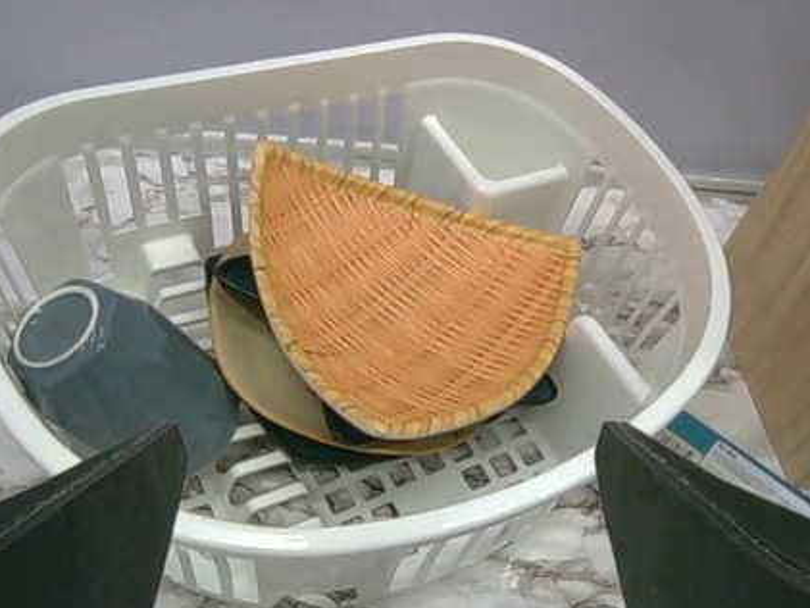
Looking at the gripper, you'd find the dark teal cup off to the left in this shot.
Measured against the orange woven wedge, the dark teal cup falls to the left in the image.
